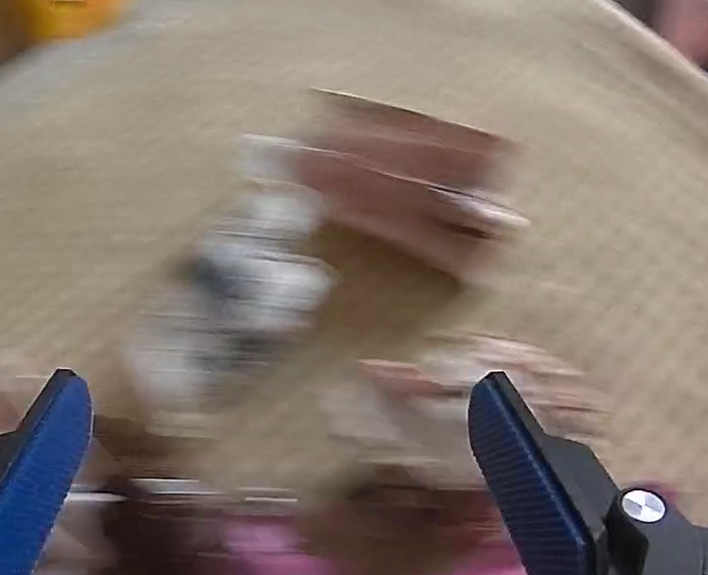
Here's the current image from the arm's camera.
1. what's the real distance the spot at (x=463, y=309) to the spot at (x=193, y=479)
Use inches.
roughly 4.9 in
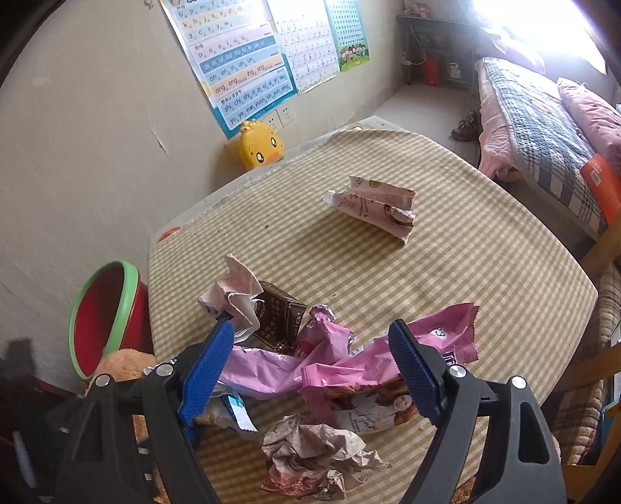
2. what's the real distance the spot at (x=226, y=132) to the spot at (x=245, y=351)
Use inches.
roughly 28.3 in
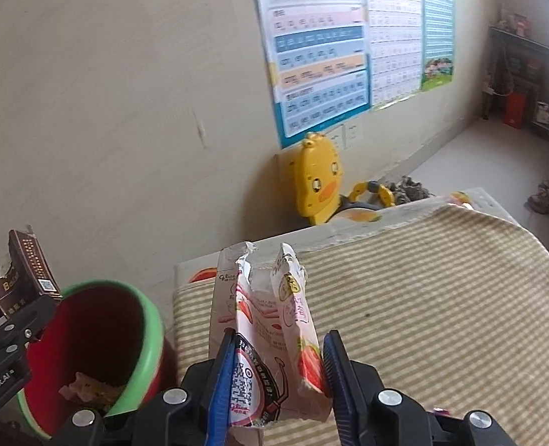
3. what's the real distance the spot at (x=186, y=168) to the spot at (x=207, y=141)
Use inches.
roughly 2.8 in
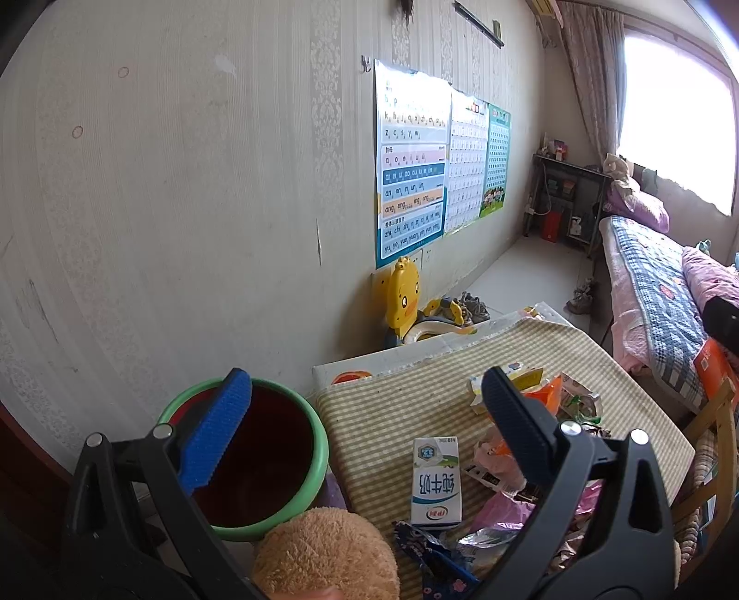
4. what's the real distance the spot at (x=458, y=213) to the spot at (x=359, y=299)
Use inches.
roughly 24.5 in
